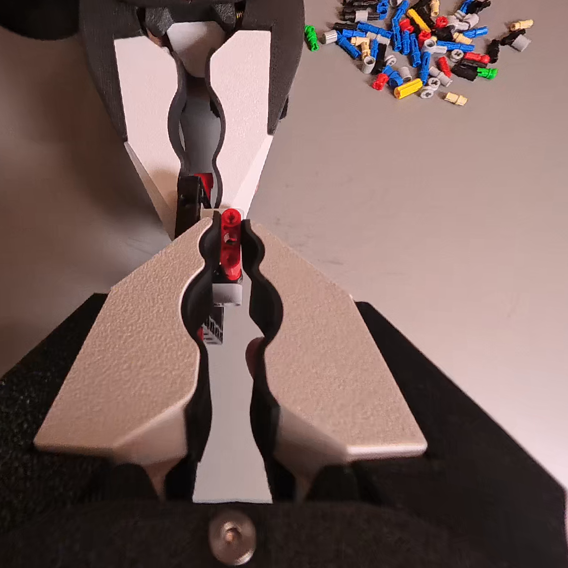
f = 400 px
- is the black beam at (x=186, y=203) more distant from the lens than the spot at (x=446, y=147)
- No.
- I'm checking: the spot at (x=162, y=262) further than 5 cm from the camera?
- Yes.
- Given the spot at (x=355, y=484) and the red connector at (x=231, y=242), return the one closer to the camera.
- I'd say the spot at (x=355, y=484).
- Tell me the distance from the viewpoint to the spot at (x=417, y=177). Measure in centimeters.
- It's about 25.2 cm away.
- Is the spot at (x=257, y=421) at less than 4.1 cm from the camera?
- No.
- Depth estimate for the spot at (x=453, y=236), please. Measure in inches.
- 9.6 in or so.
